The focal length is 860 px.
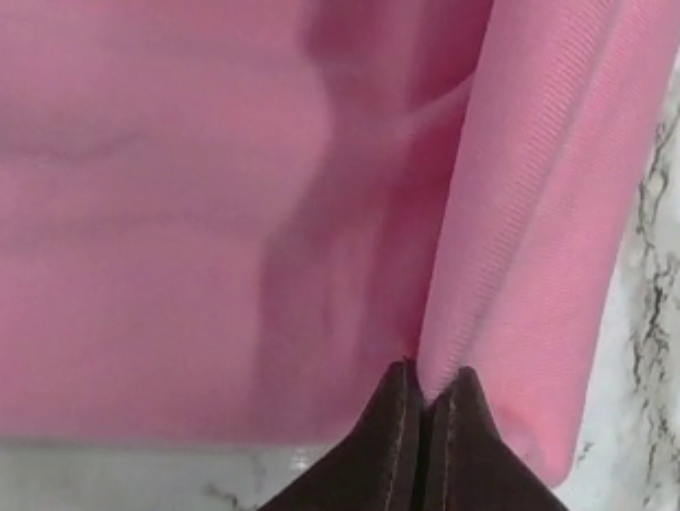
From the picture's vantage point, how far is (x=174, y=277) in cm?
16.3

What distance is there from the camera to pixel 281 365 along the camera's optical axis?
0.561 ft

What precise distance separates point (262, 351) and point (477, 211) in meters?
0.052

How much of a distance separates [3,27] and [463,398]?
95mm

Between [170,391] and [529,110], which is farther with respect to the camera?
[170,391]

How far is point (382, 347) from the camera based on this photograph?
0.174m

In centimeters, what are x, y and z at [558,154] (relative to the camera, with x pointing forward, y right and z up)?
(14.9, 3.9, 1.8)

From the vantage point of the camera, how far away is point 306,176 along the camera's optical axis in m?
0.166

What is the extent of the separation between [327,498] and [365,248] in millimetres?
86

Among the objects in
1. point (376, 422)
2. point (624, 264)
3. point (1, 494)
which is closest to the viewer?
point (376, 422)

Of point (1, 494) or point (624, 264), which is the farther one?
point (624, 264)

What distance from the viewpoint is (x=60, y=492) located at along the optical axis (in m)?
0.168

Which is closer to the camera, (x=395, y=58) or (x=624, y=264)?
(x=395, y=58)

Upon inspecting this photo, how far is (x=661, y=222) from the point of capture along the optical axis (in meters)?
0.197

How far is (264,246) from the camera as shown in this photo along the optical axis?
166 millimetres

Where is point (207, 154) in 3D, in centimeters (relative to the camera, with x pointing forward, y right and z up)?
(16.0, -2.3, 1.8)

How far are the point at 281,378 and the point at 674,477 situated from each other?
0.368 feet

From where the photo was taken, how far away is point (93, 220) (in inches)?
6.19

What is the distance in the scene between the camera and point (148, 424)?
0.167m

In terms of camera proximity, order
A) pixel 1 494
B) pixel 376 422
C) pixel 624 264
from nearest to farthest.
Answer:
pixel 376 422, pixel 1 494, pixel 624 264

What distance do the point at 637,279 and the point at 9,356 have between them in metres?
0.134

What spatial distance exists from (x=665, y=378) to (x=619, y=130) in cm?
7.5

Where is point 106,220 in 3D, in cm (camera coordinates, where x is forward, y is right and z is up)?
(15.8, -4.0, 0.6)
